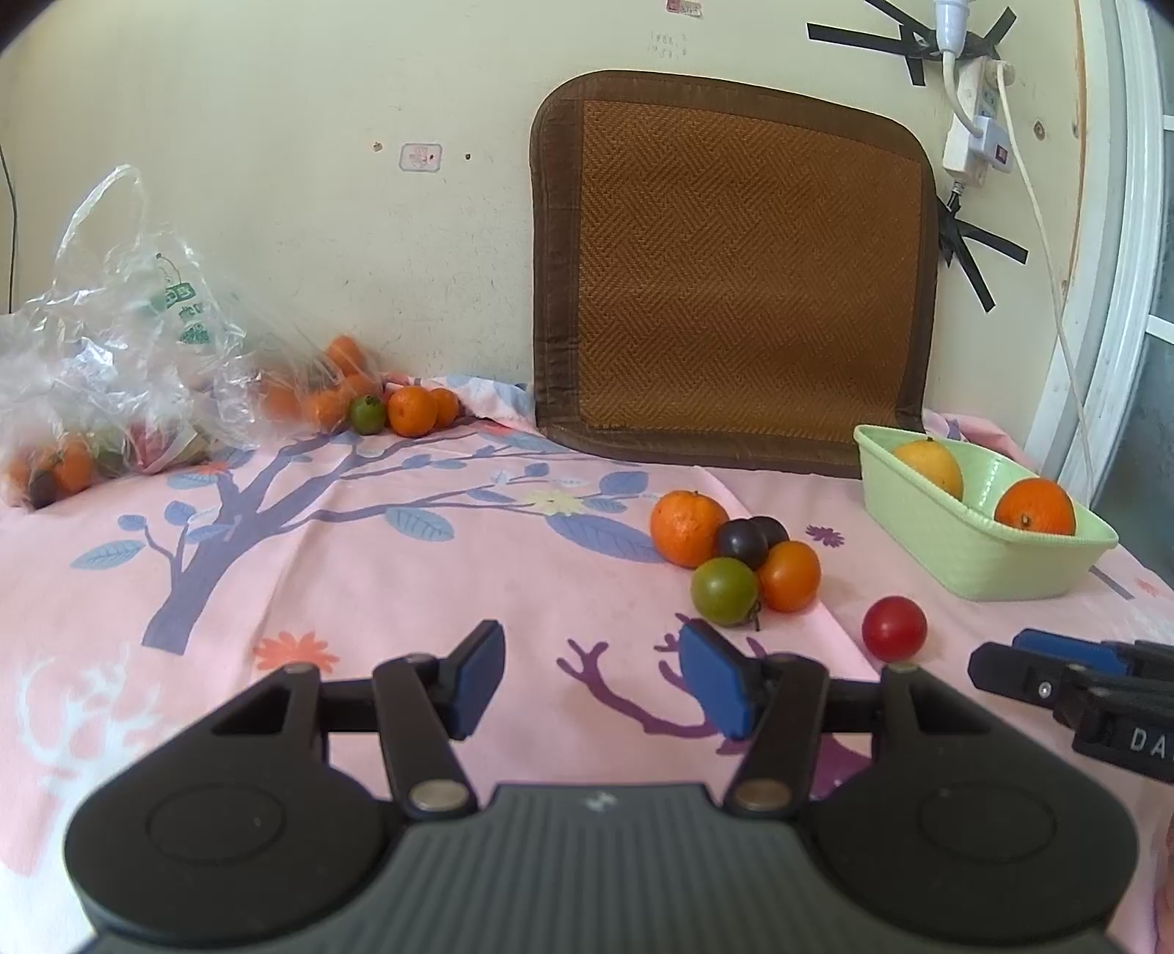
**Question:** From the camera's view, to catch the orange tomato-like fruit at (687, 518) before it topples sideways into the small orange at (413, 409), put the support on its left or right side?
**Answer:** left

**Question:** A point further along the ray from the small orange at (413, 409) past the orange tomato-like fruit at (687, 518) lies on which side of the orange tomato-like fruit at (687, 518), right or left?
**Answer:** right

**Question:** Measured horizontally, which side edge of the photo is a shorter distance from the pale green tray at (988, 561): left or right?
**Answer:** right

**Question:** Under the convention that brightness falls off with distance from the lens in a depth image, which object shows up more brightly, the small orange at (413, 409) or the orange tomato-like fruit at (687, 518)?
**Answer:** the orange tomato-like fruit

